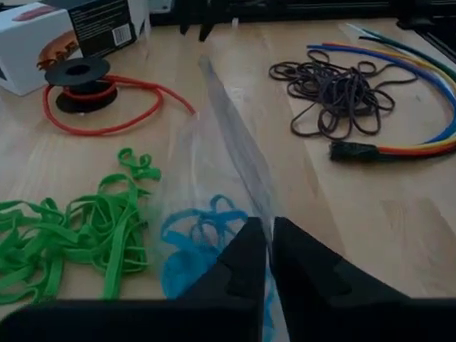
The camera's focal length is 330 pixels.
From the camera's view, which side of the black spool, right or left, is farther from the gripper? Left
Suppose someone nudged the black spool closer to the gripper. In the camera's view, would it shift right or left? Right
